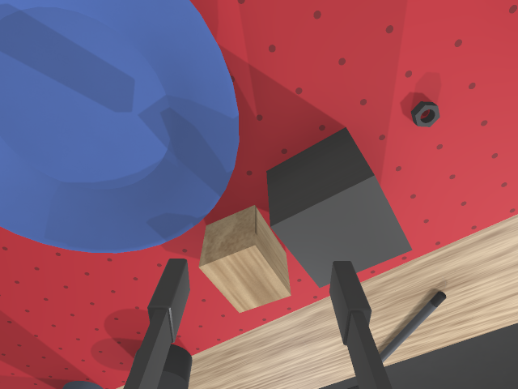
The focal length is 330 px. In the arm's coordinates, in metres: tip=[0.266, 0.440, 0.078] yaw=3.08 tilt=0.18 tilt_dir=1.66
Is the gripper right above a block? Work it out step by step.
Block: at (245, 260)
Spot straight below the gripper: (257, 183)
Gap right in the image ~ -0.008 m
Gap up in the image ~ -0.031 m
Image right, in the arm's axes = (cos(yaw), sin(yaw)) = (cos(3.08), sin(3.08)) = (-0.998, 0.062)
Image up, in the arm's axes = (-sin(yaw), cos(yaw)) = (-0.062, -0.998)
Move = gap right * image right + gap up * image up = -0.008 * (-0.998, 0.062) + (-0.031) * (-0.062, -0.998) = (0.010, 0.030) m
Target = tip + move = (0.266, 0.440) + (0.010, 0.030) = (0.276, 0.470) m
Distance to move = sqrt(0.010**2 + 0.030**2) = 0.032 m
Lined up (within 0.02 m)? 0.032 >= 0.02, so no
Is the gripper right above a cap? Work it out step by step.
Cap: at (175, 369)
Spot straight below the gripper: (257, 183)
Gap right in the image ~ -0.078 m
Gap up in the image ~ -0.192 m
Image right, in the arm's axes = (cos(yaw), sin(yaw)) = (cos(3.08), sin(3.08)) = (-0.998, 0.062)
Image up, in the arm's axes = (-sin(yaw), cos(yaw)) = (-0.062, -0.998)
Move = gap right * image right + gap up * image up = -0.078 * (-0.998, 0.062) + (-0.192) * (-0.062, -0.998) = (0.090, 0.187) m
Target = tip + move = (0.266, 0.440) + (0.090, 0.187) = (0.356, 0.627) m
Distance to move = sqrt(0.090**2 + 0.187**2) = 0.208 m
Lined up (within 0.02 m)? 0.208 >= 0.02, so no
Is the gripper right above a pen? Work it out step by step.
Pen: at (413, 325)
Spot straight below the gripper: (257, 183)
Gap right in the image ~ 0.146 m
Gap up in the image ~ -0.153 m
Image right, in the arm's axes = (cos(yaw), sin(yaw)) = (cos(3.08), sin(3.08)) = (-0.998, 0.062)
Image up, in the arm's axes = (-sin(yaw), cos(yaw)) = (-0.062, -0.998)
Move = gap right * image right + gap up * image up = 0.146 * (-0.998, 0.062) + (-0.153) * (-0.062, -0.998) = (-0.136, 0.162) m
Target = tip + move = (0.266, 0.440) + (-0.136, 0.162) = (0.130, 0.602) m
Distance to move = sqrt((-0.136)**2 + 0.162**2) = 0.212 m
Lined up (within 0.02 m)? 0.212 >= 0.02, so no
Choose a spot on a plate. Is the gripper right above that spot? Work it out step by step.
Plate: at (111, 121)
Spot straight below the gripper: (257, 183)
Gap right in the image ~ -0.085 m
Gap up in the image ~ 0.046 m
Image right, in the arm's axes = (cos(yaw), sin(yaw)) = (cos(3.08), sin(3.08)) = (-0.998, 0.062)
Image up, in the arm's axes = (-sin(yaw), cos(yaw)) = (-0.062, -0.998)
Move = gap right * image right + gap up * image up = -0.085 * (-0.998, 0.062) + 0.046 * (-0.062, -0.998) = (0.082, -0.051) m
Target = tip + move = (0.266, 0.440) + (0.082, -0.051) = (0.348, 0.389) m
Distance to move = sqrt(0.082**2 + (-0.051)**2) = 0.097 m
Lined up (within 0.02 m)? 0.097 >= 0.02, so no
